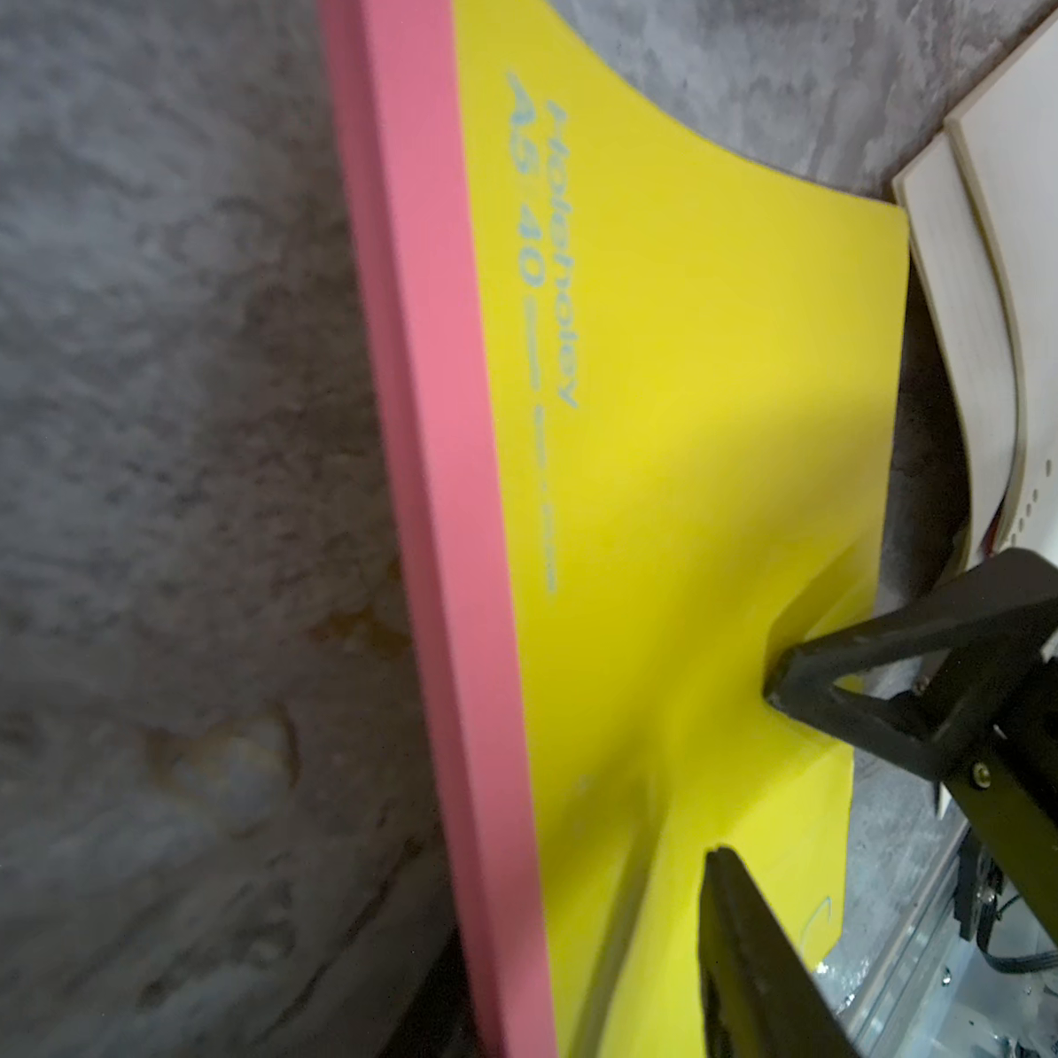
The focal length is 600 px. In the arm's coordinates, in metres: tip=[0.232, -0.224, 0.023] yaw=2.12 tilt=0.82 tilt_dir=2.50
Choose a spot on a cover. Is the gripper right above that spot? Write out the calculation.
Cover: pixel (661, 410)
Going straight down, the gripper lands at: (594, 861)
Gap right in the picture ~ 0.016 m
Gap up in the picture ~ 0.068 m
Picture right, in the arm's axes = (cos(yaw), sin(yaw)) = (cos(2.12), sin(2.12)) = (-0.522, 0.853)
Picture up, in the arm's axes = (-sin(yaw), cos(yaw)) = (-0.853, -0.522)
Move = gap right * picture right + gap up * picture up = 0.016 * (-0.522, 0.853) + 0.068 * (-0.853, -0.522) = (-0.066, -0.022) m
Goal = tip + move = (0.232, -0.224) + (-0.066, -0.022) = (0.166, -0.246) m
Distance to move = sqrt((-0.066)**2 + (-0.022)**2) = 0.070 m
Lined up (within 0.02 m)? 0.070 >= 0.02, so no
